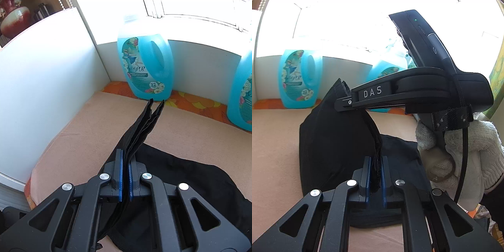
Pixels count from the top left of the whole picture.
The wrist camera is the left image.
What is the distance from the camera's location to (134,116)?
1.223ft

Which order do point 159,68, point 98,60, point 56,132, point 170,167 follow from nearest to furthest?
1. point 170,167
2. point 159,68
3. point 56,132
4. point 98,60

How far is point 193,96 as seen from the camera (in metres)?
0.357

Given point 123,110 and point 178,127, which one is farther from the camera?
point 123,110

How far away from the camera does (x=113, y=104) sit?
1.426 ft

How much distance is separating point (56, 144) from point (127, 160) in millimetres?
404

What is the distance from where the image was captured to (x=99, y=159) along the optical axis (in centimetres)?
31.4

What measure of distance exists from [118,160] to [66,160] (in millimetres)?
318

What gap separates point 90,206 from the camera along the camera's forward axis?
4.9 cm

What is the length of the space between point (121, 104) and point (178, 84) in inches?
8.41

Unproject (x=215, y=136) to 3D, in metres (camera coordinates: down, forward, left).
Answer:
(0.031, 0.254, -0.241)

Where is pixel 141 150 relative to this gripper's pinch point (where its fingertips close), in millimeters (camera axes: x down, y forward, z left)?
(27, 152, -39)

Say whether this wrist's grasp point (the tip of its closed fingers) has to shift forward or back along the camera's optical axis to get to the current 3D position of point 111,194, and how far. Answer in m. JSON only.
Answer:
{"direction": "back", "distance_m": 0.066}

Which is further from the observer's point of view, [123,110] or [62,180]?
[123,110]

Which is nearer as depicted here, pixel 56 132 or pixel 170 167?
pixel 170 167

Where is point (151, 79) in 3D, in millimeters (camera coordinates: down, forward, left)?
(-136, 326, -75)

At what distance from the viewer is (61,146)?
381 millimetres

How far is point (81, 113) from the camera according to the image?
17.99 inches

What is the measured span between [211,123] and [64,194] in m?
0.363

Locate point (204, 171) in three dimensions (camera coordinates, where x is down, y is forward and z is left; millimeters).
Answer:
(102, 207, -173)

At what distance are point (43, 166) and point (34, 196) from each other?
12.9 cm

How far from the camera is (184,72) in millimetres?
313

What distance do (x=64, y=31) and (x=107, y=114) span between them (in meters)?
0.348

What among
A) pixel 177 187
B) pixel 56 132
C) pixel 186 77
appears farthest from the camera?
pixel 56 132

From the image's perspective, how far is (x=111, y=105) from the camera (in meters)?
0.432

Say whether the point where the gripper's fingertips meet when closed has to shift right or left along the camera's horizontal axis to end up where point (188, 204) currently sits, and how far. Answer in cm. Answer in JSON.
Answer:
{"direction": "right", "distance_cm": 3.6}

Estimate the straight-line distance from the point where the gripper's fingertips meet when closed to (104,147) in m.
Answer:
0.214
